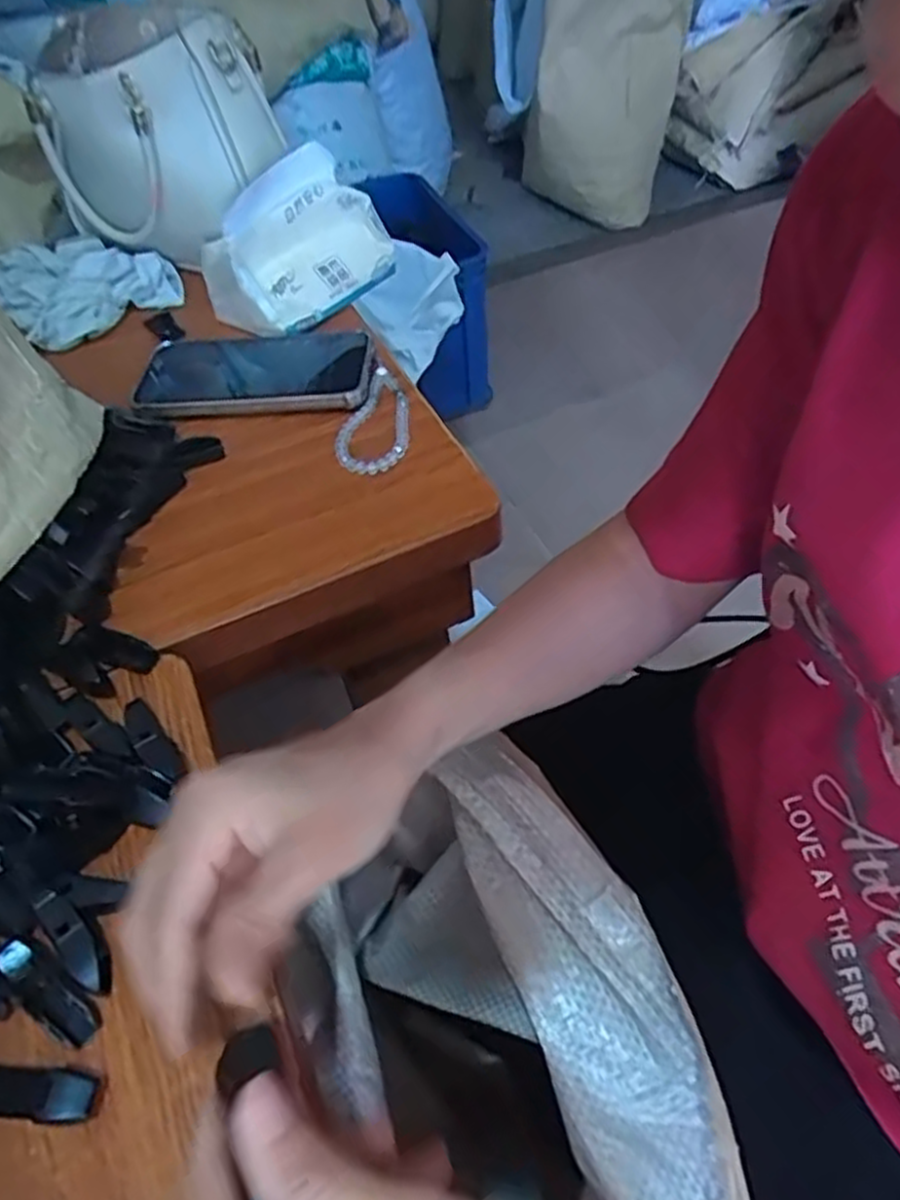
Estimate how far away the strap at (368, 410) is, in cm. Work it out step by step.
Endpoints: (399, 384), (347, 471)
Actual span ≈ 7.1 cm
Span in pixels = √((399 − 347)² + (471 − 384)²) = 101 px
Focal length ≈ 770 px
Depth = focal length × actual span / span in pixels = 770 × 7.1 / 101 = 54.1 cm
